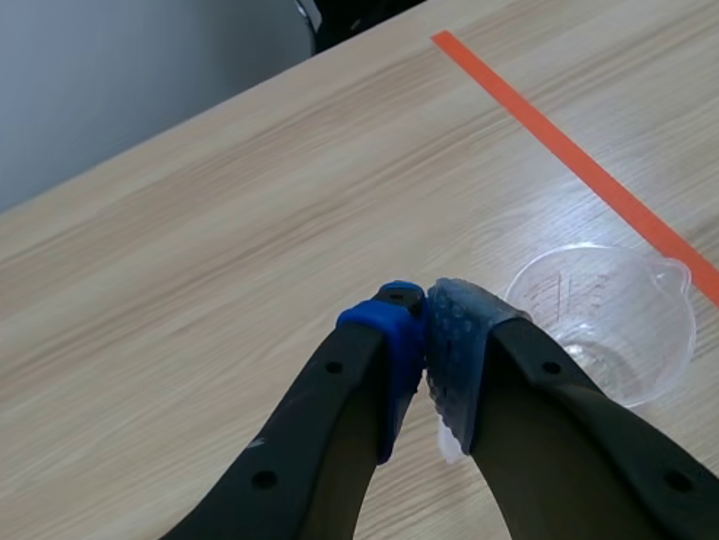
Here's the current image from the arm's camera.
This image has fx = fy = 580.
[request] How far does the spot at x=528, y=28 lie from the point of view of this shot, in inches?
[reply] Estimated at 22.2 inches.
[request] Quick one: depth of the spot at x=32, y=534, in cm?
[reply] It's about 38.8 centimeters away.
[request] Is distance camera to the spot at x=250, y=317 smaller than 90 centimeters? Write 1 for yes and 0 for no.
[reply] 1
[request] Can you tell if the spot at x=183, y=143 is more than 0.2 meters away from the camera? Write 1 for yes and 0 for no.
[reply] 1
